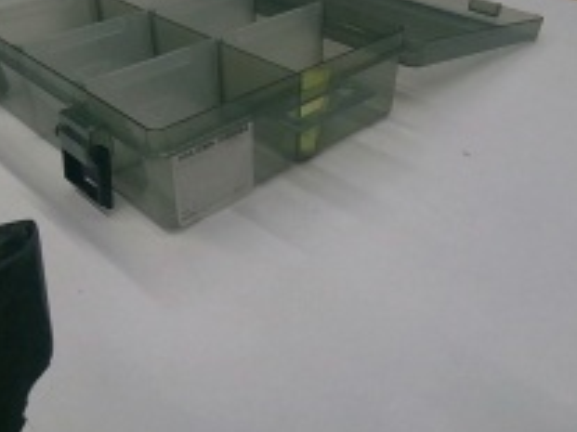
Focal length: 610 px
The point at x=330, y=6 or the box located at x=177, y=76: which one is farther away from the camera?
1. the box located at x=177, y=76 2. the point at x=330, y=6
2. the point at x=330, y=6
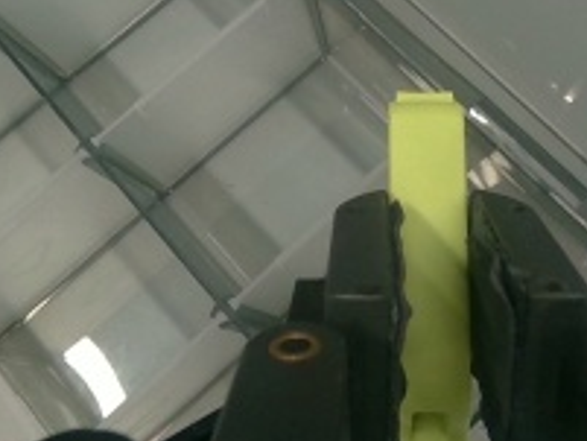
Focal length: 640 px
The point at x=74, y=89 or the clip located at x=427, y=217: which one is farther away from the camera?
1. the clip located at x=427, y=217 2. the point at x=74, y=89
2. the point at x=74, y=89
